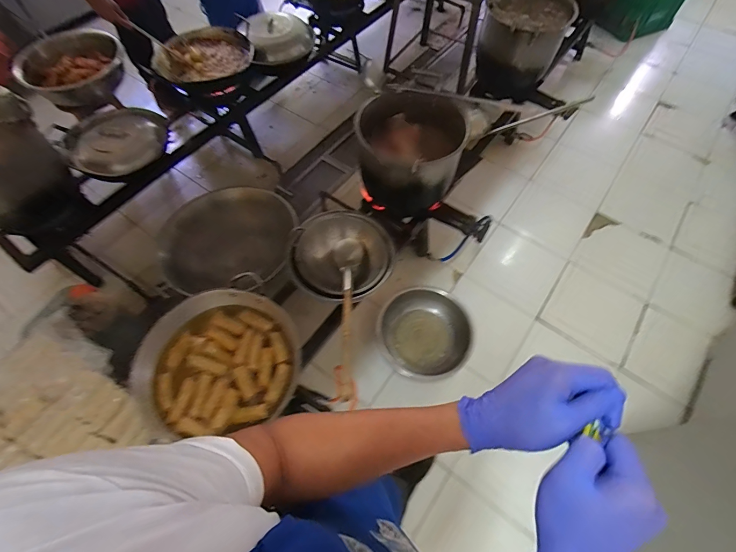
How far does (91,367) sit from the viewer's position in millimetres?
1050

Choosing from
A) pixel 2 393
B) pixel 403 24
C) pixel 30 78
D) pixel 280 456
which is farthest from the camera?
pixel 403 24

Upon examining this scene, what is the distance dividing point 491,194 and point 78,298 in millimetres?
1816

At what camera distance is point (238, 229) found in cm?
159.2

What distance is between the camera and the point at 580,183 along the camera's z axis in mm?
1941

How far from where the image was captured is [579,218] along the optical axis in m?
1.827

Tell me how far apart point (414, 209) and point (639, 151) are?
153.7 cm

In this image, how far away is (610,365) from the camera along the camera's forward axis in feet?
5.028

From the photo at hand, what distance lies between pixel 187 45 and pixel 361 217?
1113 mm

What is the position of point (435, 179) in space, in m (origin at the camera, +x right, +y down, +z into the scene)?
(0.244, -0.351, 1.302)

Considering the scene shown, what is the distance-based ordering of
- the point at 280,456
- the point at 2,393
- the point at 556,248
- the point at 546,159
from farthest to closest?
the point at 546,159, the point at 556,248, the point at 2,393, the point at 280,456

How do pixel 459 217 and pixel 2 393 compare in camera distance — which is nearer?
pixel 2 393

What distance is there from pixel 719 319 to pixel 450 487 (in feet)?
4.417

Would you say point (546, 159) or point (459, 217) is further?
point (546, 159)

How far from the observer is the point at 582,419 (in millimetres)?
329

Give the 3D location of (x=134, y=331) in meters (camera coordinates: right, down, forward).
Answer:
(-0.894, 0.213, 1.378)

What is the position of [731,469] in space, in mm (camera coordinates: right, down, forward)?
(1139, 605, 1126)

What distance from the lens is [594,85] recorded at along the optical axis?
7.399ft

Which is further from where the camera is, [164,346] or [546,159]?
[546,159]

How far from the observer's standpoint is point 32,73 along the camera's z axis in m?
1.311

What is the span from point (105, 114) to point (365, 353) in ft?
4.893

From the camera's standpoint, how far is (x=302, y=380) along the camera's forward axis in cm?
129.1

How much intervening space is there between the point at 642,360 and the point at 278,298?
1512 mm
